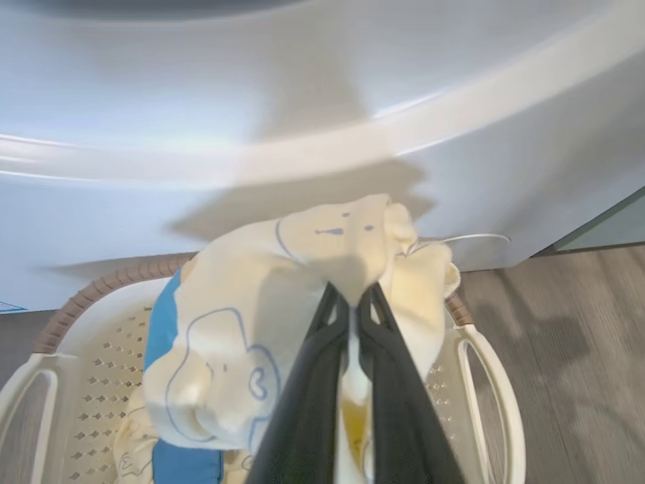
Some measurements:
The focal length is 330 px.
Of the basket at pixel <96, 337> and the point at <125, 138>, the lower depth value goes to the point at <125, 138>.
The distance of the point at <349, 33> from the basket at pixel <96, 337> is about 257mm.
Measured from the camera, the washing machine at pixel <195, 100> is 139mm away.
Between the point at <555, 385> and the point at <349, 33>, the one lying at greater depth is the point at <555, 385>.
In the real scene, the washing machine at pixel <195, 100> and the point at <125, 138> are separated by 41mm, point to point.
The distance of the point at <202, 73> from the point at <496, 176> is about 153mm.
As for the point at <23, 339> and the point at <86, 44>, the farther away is the point at <23, 339>.
